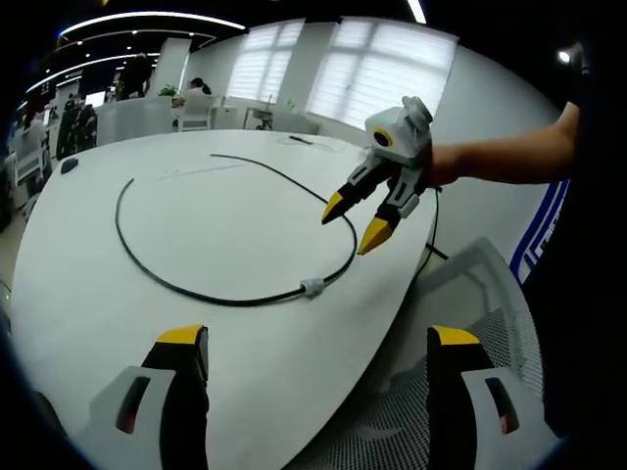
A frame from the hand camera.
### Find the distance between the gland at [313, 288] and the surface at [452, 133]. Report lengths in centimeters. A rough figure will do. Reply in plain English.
A straight line from the gland at [313, 288] to the surface at [452, 133] would be 232 cm long.

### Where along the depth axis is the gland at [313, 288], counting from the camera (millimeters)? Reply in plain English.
Looking through the camera, the gland at [313, 288] is about 272 mm away.

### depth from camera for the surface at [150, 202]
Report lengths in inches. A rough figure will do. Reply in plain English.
Along the camera's viewing axis, the surface at [150, 202] is 13 in out.

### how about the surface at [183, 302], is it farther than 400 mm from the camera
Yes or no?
no

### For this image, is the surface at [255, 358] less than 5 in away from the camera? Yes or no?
no

